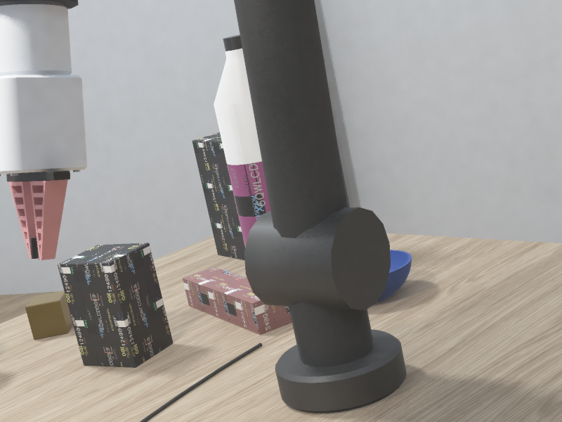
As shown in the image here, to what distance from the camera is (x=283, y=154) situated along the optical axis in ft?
3.046

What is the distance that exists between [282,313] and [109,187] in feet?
12.352

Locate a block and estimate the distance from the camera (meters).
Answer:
[49,315], 1.344 meters

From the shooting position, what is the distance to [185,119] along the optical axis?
460.9 cm

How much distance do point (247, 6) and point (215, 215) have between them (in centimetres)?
66.2

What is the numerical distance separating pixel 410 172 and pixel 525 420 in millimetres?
3407

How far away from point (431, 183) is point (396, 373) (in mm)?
3294

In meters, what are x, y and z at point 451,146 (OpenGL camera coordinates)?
(0.651, 0.246, -4.137)

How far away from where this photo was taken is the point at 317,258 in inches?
36.24

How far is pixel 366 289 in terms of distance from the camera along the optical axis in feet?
3.116

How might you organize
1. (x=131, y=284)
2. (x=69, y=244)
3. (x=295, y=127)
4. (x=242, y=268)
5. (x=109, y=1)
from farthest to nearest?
1. (x=69, y=244)
2. (x=109, y=1)
3. (x=242, y=268)
4. (x=131, y=284)
5. (x=295, y=127)

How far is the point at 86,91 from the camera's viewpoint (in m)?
4.783

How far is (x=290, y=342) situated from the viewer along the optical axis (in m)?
1.150

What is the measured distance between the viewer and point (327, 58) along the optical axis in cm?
424.9

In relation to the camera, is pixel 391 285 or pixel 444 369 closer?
pixel 444 369

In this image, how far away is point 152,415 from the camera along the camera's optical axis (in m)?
1.026

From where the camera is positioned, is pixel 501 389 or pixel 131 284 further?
pixel 131 284

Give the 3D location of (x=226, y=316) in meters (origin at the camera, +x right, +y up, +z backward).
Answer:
(-0.063, -0.122, -1.261)
